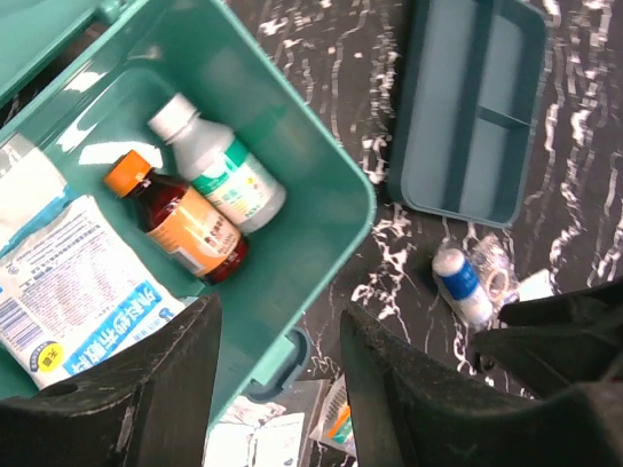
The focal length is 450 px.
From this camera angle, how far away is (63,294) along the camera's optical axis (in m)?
0.25

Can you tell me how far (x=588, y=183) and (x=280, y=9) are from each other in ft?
1.46

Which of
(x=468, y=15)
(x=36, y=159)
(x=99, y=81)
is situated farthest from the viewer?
(x=468, y=15)

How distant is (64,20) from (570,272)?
596 mm

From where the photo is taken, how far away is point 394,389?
0.08 meters

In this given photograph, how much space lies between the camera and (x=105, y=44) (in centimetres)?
18.1

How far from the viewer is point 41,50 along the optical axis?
0.572 feet

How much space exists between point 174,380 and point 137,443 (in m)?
0.02

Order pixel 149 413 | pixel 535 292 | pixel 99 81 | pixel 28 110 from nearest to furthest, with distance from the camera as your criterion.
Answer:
1. pixel 149 413
2. pixel 28 110
3. pixel 99 81
4. pixel 535 292

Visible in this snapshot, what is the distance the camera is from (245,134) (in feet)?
0.96

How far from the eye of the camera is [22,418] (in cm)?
4.1

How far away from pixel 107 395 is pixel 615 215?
0.70 m

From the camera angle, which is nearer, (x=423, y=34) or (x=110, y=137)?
(x=110, y=137)

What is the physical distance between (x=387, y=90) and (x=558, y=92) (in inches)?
9.66

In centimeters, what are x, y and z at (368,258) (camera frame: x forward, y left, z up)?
(41.2, -5.1, -2.3)

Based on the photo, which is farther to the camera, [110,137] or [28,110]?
[110,137]

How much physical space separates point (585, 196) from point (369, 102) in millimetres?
345

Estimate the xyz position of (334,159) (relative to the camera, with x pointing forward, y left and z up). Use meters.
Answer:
(0.248, -0.013, 0.040)

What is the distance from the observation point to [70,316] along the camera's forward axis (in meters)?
0.25

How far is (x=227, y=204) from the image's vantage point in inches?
11.76

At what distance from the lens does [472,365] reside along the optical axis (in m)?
0.50

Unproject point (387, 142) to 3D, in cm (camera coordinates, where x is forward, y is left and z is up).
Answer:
(41.1, -6.8, 8.1)

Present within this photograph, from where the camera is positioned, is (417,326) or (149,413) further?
(417,326)
